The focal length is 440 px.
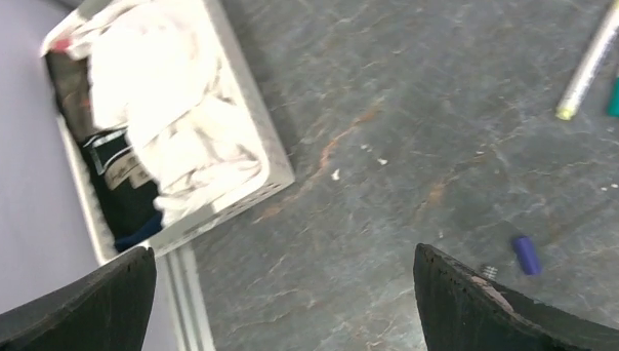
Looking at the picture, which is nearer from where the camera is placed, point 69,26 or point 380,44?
point 380,44

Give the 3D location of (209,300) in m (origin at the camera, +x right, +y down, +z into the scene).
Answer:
(-0.109, 0.135, 0.469)

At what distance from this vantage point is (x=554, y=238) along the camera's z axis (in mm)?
364

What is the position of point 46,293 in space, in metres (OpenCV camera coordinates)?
(-0.243, 0.108, 0.391)

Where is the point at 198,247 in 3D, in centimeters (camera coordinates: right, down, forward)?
(-12.4, 8.0, 48.4)

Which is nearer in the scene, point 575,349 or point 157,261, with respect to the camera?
point 575,349

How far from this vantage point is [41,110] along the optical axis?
0.469 m

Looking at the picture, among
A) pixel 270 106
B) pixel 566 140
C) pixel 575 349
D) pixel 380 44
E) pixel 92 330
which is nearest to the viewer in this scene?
pixel 575 349

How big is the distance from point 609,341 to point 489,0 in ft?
1.326

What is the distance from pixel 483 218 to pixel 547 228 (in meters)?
0.049

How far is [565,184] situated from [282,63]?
0.961ft

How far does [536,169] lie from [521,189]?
2.0cm

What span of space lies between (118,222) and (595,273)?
1.418 feet

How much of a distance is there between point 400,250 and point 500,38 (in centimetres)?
20.9

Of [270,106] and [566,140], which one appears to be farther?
[270,106]

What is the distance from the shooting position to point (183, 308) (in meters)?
0.477

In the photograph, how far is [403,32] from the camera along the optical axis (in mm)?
439

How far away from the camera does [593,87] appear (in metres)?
0.373

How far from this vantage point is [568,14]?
0.389 m

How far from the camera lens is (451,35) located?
0.422m

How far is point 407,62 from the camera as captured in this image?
433 mm

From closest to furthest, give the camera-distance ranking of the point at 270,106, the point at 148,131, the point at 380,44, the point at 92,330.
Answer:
1. the point at 92,330
2. the point at 148,131
3. the point at 380,44
4. the point at 270,106

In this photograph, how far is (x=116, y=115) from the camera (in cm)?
43.9
